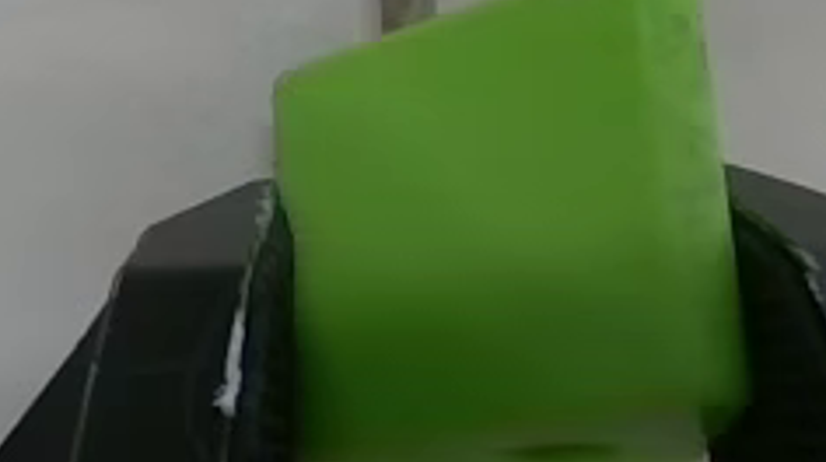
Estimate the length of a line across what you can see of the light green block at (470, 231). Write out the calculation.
True size: about 2.7 cm
Edge pixels: (294, 250), (726, 205)
Size in pixels = sqrt((726 - 294)^2 + (250 - 205)^2) = 434 px
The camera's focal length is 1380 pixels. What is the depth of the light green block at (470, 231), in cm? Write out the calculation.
Depth = focal length * true size / size in pixels = 1380 * 2.7 / 434 = 8.6 cm
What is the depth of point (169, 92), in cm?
10.7
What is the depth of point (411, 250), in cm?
8.4
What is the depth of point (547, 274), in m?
0.079
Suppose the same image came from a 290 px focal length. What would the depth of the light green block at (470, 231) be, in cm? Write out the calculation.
Depth = focal length * true size / size in pixels = 290 * 2.7 / 434 = 1.8 cm
